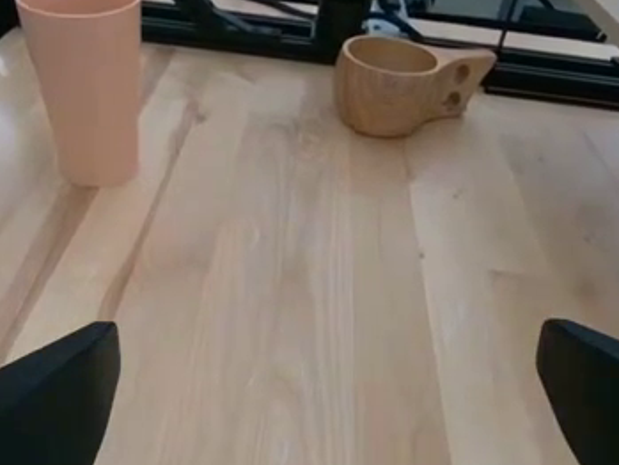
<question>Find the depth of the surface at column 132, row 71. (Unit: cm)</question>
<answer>37.6 centimeters</answer>
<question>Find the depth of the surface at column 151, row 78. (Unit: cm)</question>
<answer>55.9 centimeters</answer>
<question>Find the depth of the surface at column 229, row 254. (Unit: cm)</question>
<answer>37.8 centimeters</answer>
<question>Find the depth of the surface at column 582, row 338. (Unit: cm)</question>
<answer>9.6 centimeters</answer>
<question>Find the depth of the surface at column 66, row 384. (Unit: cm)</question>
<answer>8.2 centimeters</answer>
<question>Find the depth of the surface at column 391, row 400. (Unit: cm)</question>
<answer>30.8 centimeters</answer>
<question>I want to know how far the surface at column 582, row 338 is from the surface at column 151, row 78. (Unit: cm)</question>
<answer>53.2 centimeters</answer>
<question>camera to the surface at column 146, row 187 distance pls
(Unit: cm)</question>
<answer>42.2 centimeters</answer>
